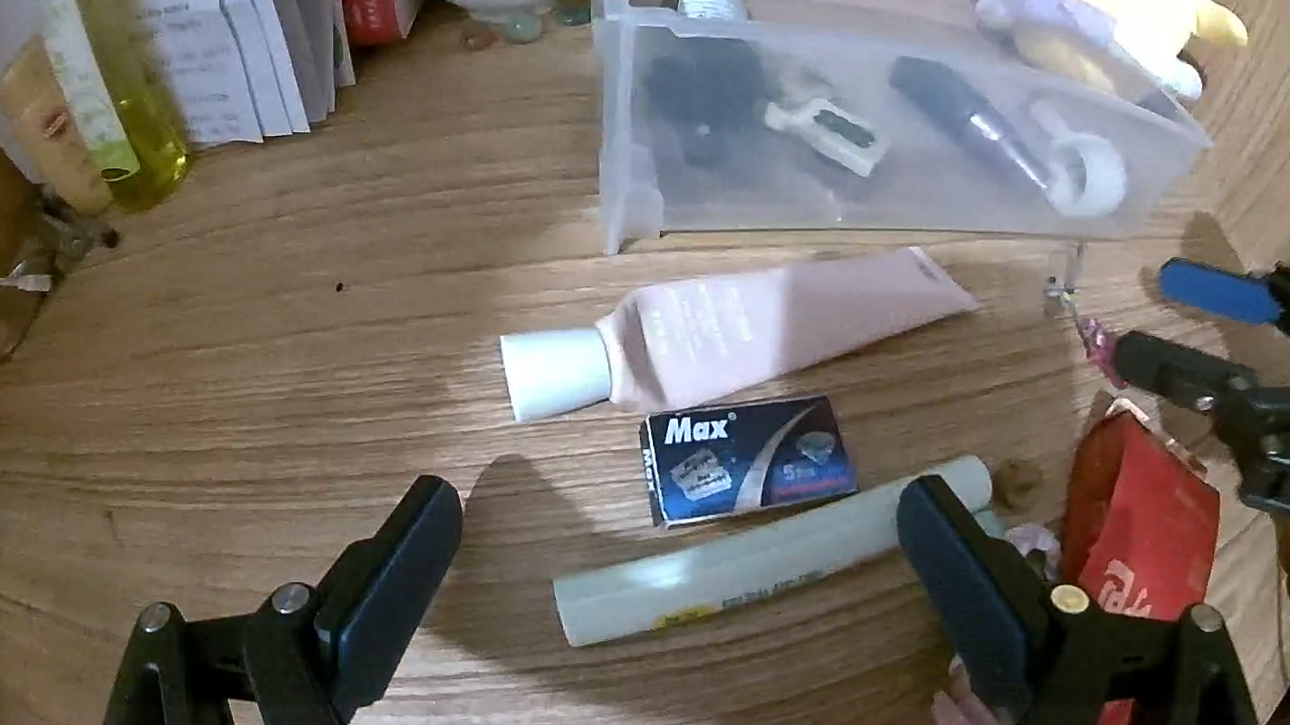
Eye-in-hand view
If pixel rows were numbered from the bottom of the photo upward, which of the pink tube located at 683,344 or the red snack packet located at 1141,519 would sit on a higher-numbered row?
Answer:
the pink tube
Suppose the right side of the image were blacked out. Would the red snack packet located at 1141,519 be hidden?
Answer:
yes
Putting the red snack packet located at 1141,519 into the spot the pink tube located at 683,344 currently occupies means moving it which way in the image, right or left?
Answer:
left
